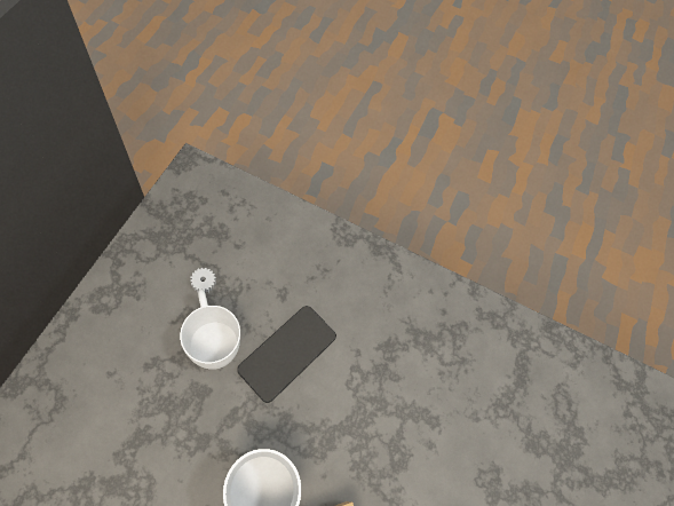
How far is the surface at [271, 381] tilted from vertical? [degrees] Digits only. 90
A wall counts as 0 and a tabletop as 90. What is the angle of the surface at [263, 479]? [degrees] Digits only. 90
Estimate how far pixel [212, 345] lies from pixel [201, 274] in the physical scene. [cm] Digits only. 11
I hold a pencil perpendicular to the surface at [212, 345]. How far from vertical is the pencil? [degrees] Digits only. 0
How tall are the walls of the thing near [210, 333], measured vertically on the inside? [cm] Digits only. 6
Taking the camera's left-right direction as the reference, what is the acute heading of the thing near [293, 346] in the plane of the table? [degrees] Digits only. 45
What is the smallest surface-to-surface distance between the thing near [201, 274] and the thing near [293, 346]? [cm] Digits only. 12
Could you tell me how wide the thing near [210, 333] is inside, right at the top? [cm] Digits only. 8
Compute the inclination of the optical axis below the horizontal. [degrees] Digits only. 65
